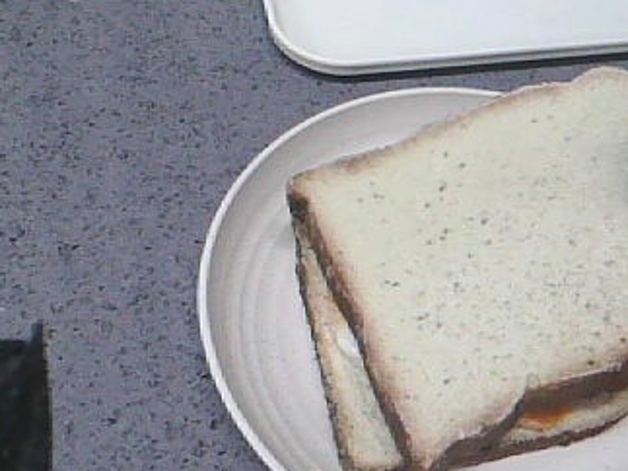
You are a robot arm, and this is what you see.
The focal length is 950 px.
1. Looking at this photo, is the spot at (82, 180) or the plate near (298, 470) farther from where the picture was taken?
the spot at (82, 180)
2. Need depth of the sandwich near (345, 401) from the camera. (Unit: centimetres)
~31.1 centimetres
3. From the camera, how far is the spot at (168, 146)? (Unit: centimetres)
~39.4 centimetres
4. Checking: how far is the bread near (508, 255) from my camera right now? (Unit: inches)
~12.1 inches
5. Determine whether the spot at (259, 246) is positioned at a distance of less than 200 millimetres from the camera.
no
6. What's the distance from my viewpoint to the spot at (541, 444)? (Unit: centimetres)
~31.6 centimetres
